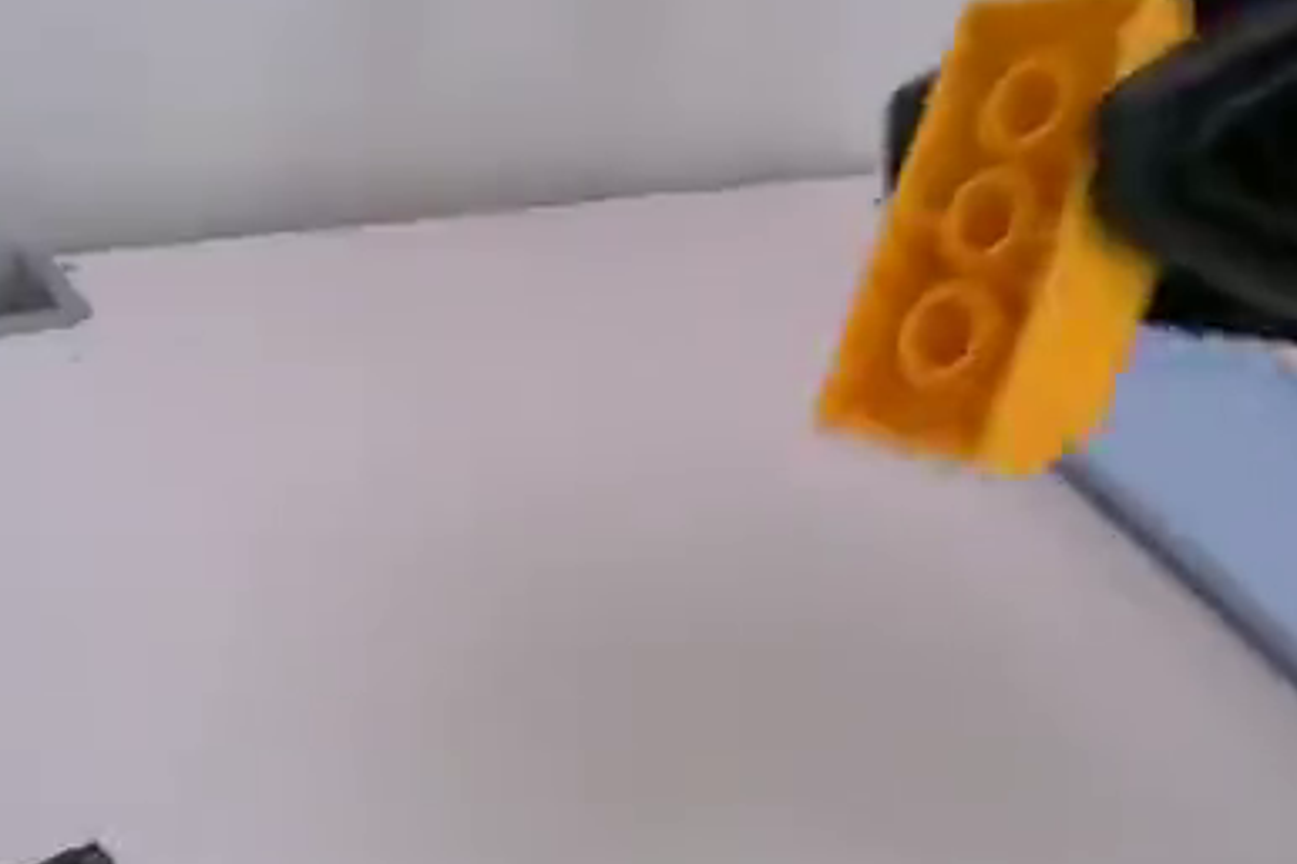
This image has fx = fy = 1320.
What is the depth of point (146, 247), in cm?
44.5
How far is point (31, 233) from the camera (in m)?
0.411
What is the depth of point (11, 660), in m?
0.291
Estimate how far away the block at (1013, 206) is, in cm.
17.2
